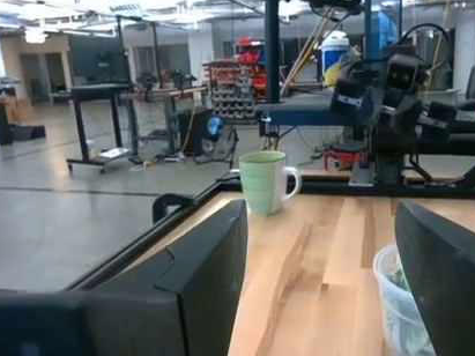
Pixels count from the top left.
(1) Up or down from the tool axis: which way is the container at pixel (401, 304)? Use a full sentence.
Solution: In the gripper frame, pointing straight at the container at pixel (401, 304) requires the gripper to move down.
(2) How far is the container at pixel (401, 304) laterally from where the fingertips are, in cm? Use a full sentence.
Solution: Compared with the fingertips, the container at pixel (401, 304) sits off to the side by 8.2 cm right.
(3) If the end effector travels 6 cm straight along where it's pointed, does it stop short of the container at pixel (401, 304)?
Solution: yes
